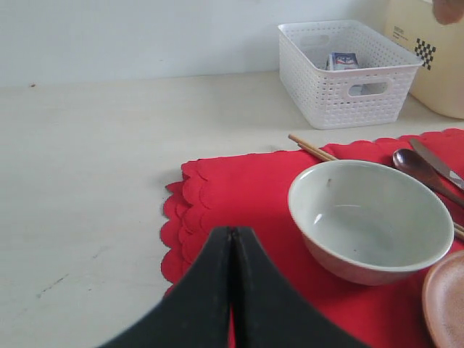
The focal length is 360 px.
Prompt: By how much, and which way, is the basket at pixel x=321, y=93 off to the side of the gripper? No need to be exact.
Response: 12 cm to the right

Prompt: In this image, is the red cloth at pixel x=241, y=190 less than 50 cm from the tips of the fingers? (Y/N)
Response: Y

Prompt: gripper has to go right for the bowl at pixel x=374, y=226? (Y/N)
Response: Y

